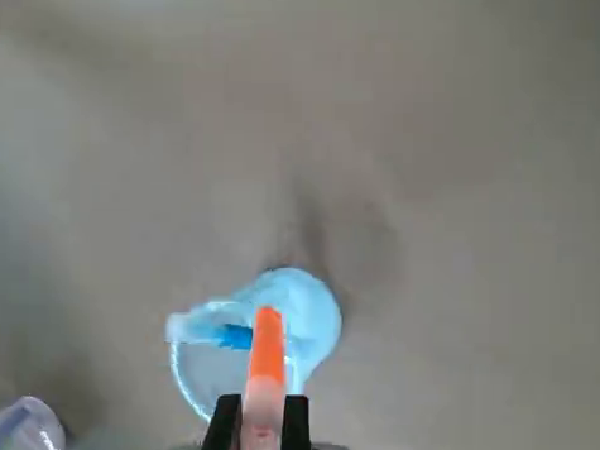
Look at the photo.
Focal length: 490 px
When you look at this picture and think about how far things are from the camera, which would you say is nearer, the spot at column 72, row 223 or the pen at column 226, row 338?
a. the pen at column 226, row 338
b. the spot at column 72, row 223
a. the pen at column 226, row 338

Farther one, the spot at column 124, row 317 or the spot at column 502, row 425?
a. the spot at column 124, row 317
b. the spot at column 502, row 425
a. the spot at column 124, row 317

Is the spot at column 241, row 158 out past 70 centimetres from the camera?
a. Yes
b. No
b. No

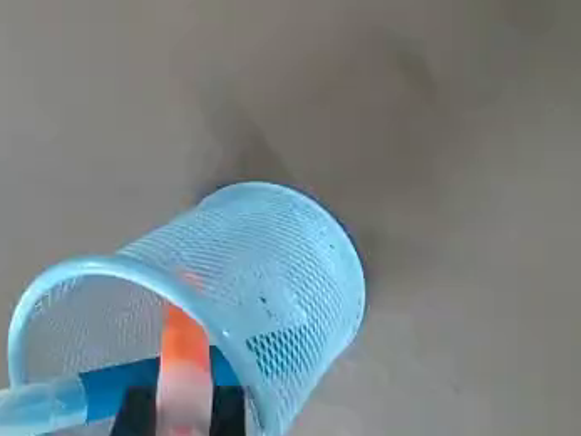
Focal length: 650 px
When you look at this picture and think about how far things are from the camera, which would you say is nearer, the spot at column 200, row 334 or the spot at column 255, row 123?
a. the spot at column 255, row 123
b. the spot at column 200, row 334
b. the spot at column 200, row 334

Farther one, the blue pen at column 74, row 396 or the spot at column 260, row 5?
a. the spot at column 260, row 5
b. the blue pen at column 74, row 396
a. the spot at column 260, row 5

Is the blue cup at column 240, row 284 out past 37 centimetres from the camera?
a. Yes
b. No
b. No

